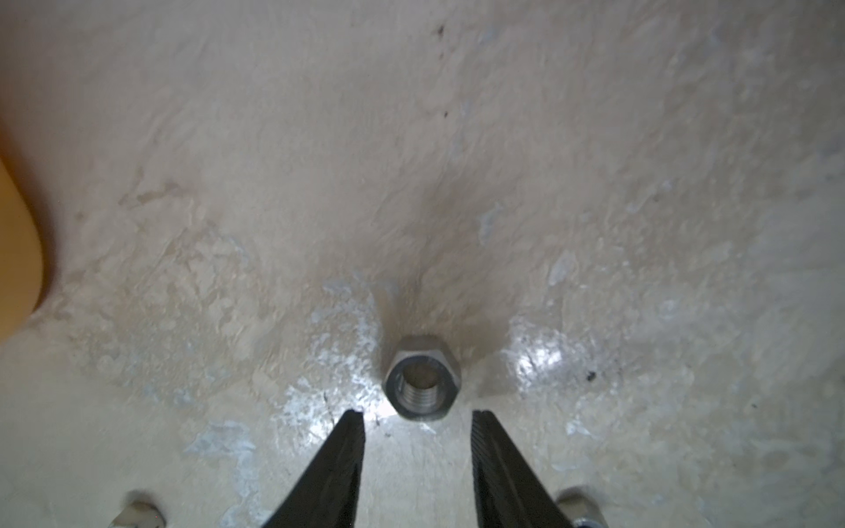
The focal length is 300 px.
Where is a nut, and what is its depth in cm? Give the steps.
Pixel: (424, 372)
Endpoints: (408, 418), (439, 338)
Apparent size = sqrt((439 - 408)^2 + (418 - 338)^2) = 86 px
Real size ≈ 2.8 cm
Distance from the camera = focal length * real size / apparent size = 300 * 2.8 / 86 = 9.8 cm
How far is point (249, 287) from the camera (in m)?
0.11
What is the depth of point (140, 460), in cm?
13.1
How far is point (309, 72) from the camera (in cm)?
9.4
